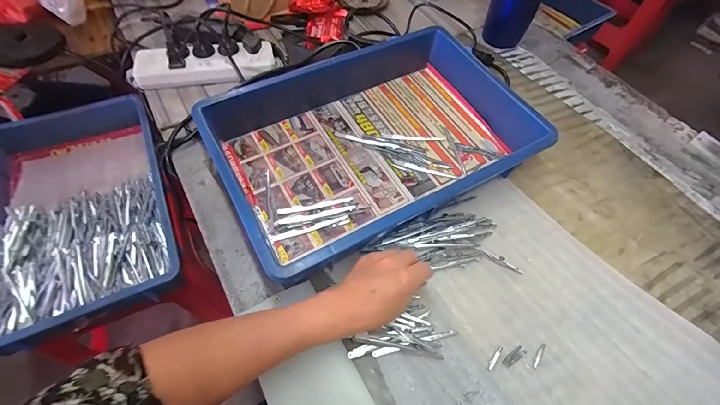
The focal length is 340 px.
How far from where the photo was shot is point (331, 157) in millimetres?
529

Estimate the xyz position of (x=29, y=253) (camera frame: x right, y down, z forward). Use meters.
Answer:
(-0.535, 0.083, 0.547)

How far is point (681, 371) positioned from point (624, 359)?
0.192ft

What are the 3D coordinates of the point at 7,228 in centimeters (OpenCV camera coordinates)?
(-59.3, 4.4, 56.8)

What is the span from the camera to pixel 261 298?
411 millimetres

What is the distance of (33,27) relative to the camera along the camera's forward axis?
0.806 metres

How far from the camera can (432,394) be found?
36.5 centimetres

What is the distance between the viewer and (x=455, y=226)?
46.6 centimetres

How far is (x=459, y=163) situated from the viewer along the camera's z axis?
53.4 centimetres

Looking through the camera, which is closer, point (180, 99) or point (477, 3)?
point (180, 99)

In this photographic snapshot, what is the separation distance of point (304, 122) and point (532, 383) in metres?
0.480

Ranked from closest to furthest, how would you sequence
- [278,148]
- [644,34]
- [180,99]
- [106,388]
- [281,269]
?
[106,388] → [281,269] → [278,148] → [180,99] → [644,34]

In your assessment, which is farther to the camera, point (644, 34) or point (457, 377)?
point (644, 34)

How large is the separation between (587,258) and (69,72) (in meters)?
1.892

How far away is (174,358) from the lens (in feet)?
0.936

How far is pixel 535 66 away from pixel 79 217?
915 mm

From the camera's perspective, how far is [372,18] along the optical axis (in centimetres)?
76.8

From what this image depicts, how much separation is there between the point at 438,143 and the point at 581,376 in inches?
14.27

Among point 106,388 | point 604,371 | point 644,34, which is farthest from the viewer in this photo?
point 644,34

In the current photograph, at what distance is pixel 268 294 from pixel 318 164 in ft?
0.679

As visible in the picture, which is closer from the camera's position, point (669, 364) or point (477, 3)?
point (669, 364)

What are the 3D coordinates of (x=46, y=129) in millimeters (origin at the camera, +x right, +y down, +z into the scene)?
(-647, -150, 697)

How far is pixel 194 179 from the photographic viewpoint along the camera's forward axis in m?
0.505
